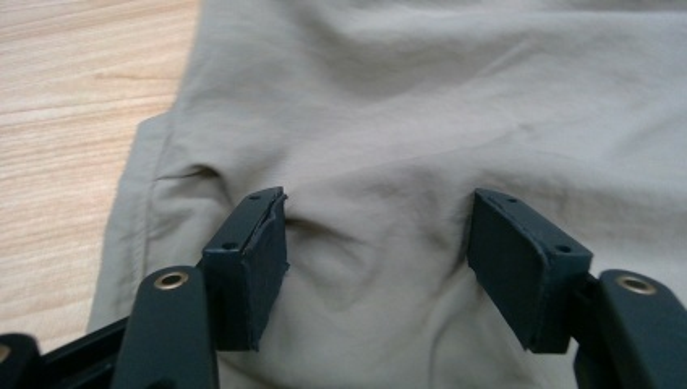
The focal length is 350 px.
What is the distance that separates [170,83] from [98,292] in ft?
0.295

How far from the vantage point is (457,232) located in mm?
98

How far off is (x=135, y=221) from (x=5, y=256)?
0.051 m

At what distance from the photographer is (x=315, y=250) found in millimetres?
95

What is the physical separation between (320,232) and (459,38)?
95mm

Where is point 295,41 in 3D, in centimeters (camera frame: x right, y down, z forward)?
(-1.9, -6.2, 14.1)

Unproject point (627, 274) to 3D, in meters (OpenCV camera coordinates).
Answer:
(0.053, 0.015, 0.065)

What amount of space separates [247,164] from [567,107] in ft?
0.376

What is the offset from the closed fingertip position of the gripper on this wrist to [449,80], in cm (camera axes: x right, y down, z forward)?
(3.0, -5.1, 1.9)

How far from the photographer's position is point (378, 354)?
0.275 feet

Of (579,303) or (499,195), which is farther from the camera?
(499,195)

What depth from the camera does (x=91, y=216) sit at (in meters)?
0.116

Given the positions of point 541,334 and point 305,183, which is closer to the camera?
point 541,334

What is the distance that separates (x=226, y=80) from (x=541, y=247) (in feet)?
0.384

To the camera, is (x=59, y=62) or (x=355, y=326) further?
(x=59, y=62)

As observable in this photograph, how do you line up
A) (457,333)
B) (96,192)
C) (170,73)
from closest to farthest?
(457,333) → (96,192) → (170,73)

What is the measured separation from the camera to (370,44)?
135 mm

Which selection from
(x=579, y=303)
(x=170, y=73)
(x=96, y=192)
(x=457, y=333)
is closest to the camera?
(x=579, y=303)

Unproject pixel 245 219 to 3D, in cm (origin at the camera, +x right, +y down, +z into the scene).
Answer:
(-2.2, 0.6, 7.9)

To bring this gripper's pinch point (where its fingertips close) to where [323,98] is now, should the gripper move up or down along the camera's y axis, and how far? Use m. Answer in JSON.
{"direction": "up", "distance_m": 0.043}

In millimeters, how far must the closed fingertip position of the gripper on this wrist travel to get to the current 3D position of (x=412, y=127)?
34

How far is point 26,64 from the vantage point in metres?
0.154

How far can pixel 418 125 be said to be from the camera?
120mm

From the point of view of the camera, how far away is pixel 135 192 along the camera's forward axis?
0.333ft

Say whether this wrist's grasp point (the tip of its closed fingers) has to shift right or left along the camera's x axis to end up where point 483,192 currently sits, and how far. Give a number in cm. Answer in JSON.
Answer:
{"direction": "right", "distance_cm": 2.9}

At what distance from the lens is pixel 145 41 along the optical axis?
0.162m
